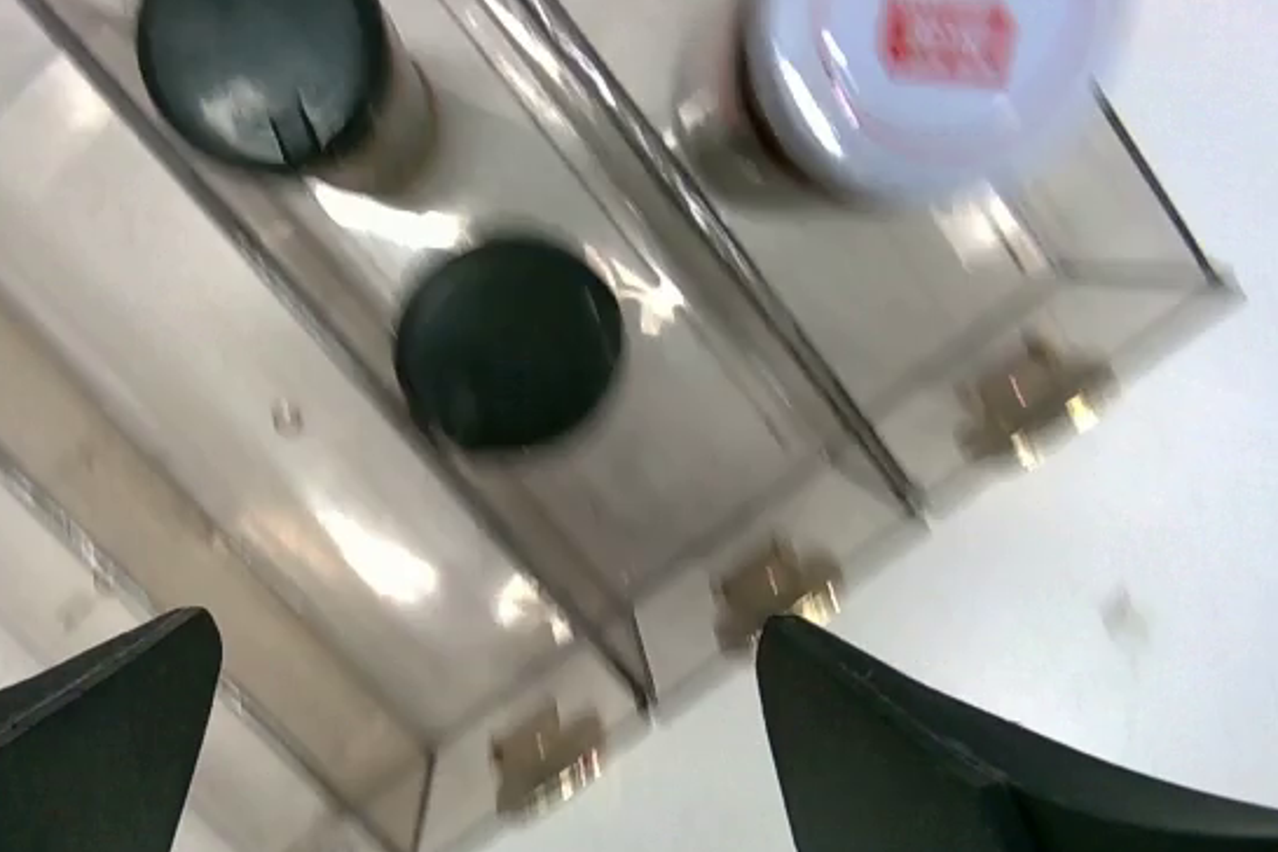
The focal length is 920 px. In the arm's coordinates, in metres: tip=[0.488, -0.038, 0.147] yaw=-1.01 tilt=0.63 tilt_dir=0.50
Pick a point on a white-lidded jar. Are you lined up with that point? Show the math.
White-lidded jar: at (930, 45)
Spot straight below the gripper: (487, 476)
Gap right in the picture ≈ 0.072 m
Gap up in the picture ≈ 0.093 m
Picture right, in the arm's axes = (cos(yaw), sin(yaw)) = (cos(-1.01), sin(-1.01)) = (0.532, -0.847)
Picture up, in the arm's axes = (-sin(yaw), cos(yaw)) = (0.847, 0.532)
Move = gap right × picture right + gap up × picture up = 0.072 × (0.532, -0.847) + 0.093 × (0.847, 0.532) = (0.117, -0.012) m
Target = tip + move = (0.488, -0.038) + (0.117, -0.012) = (0.605, -0.050) m
Length of the move = √(0.117² + (-0.012)²) = 0.118 m
Lined up (within 0.02 m)? 0.118 ≥ 0.02, so no
